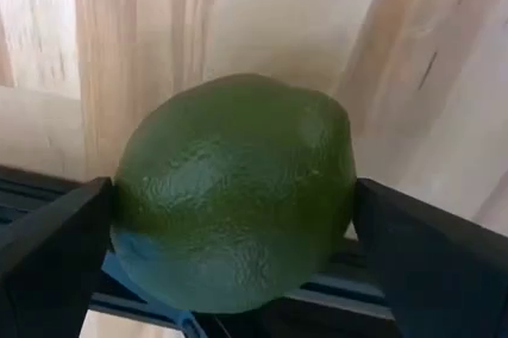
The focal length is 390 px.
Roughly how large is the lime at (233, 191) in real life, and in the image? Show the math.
True span ≈ 6.0 cm
Opposite edges: (225, 312), (242, 75)
Span in pixels = √((242 - 225)² + (312 - 75)²) = 238 px
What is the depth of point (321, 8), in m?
0.106
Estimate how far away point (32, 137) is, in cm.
15.0
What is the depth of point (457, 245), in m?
0.068
